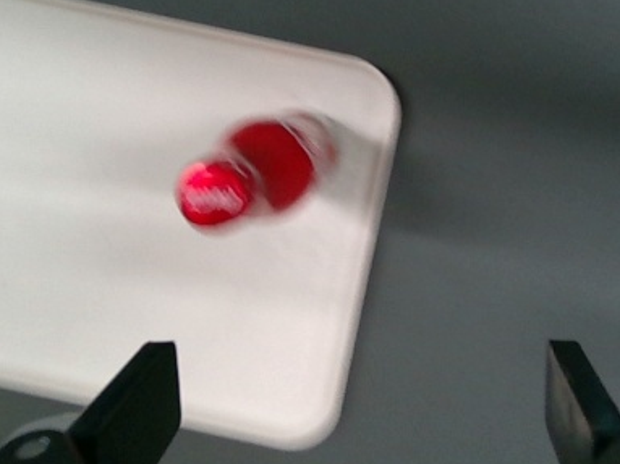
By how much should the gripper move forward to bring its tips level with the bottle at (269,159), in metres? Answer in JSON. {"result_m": 0.130}
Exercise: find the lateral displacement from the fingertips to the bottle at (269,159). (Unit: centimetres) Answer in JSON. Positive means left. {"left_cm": 4.7}
